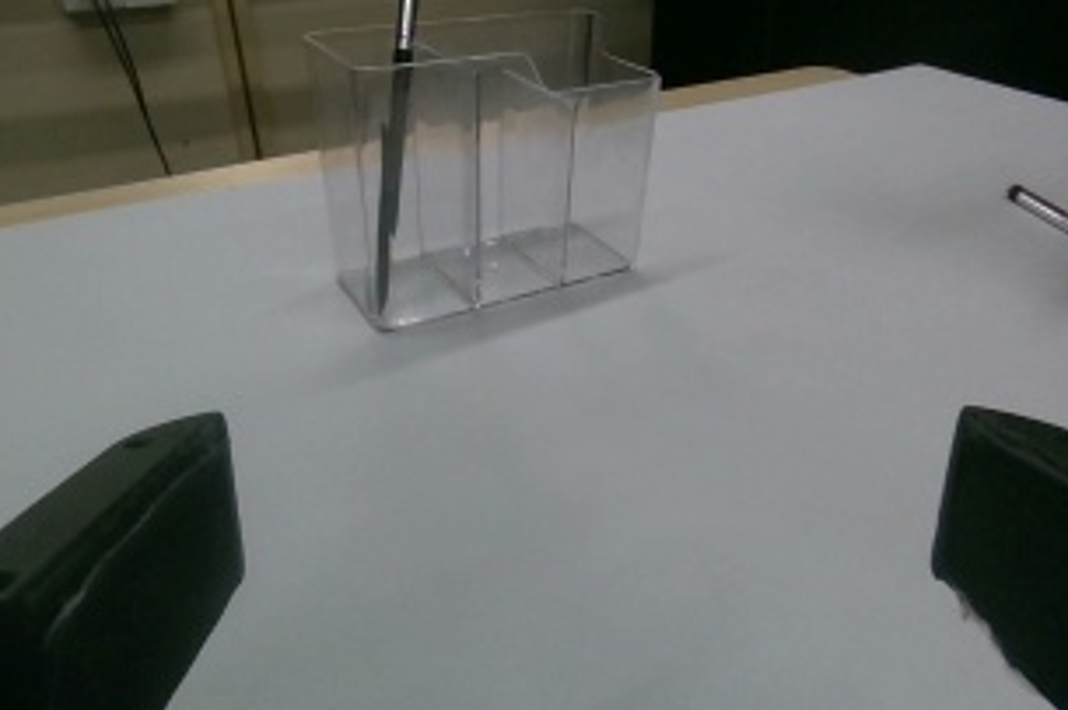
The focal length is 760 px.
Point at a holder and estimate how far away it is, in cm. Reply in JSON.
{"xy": [519, 113], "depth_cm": 27.4}
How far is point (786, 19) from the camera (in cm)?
142.7
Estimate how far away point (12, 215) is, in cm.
44.2
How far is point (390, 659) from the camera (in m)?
0.18
